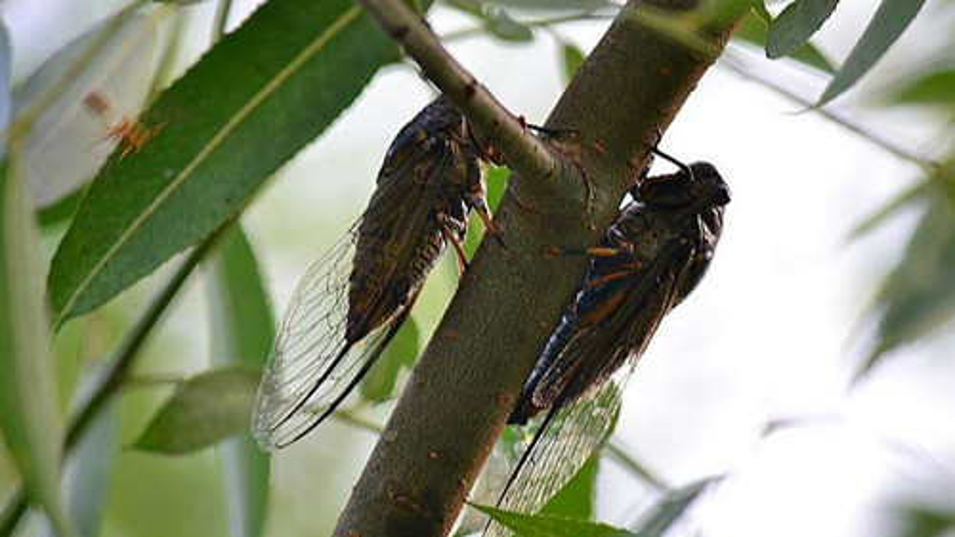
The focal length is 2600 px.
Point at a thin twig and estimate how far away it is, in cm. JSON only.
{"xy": [826, 113], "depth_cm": 45.5}
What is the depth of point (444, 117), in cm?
47.9
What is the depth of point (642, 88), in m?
0.43
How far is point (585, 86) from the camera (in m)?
0.43
